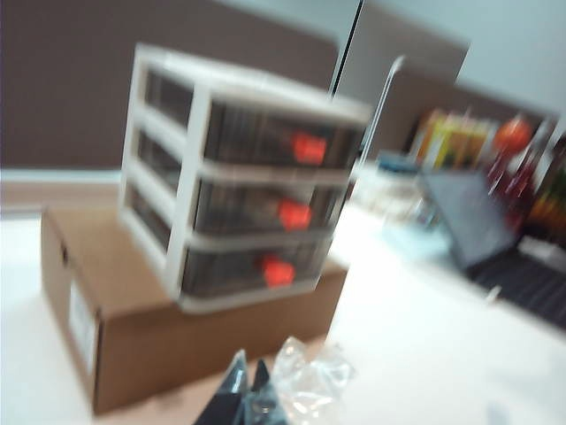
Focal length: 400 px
Q: Distance of the surface at (78, 359) relative to the surface at (239, 184)?
A: distance from the surface at (239, 184) to the surface at (78, 359) is roughly 0.181 m
Q: Tell me the distance from the viewpoint to the surface at (133, 370).
A: The z-distance from the camera to the surface at (133, 370) is 0.280 m.
Q: Can you tell how far the surface at (470, 326) is from the camera?
A: From the viewpoint of this photo, the surface at (470, 326) is 0.533 m away.
Q: From the camera, how far is the surface at (239, 184)?
A: The depth of the surface at (239, 184) is 0.272 m.
Q: Depth-wise, which is further back, the surface at (2, 92) or the surface at (194, 32)?
A: Between the surface at (2, 92) and the surface at (194, 32), the one lying at greater depth is the surface at (194, 32).
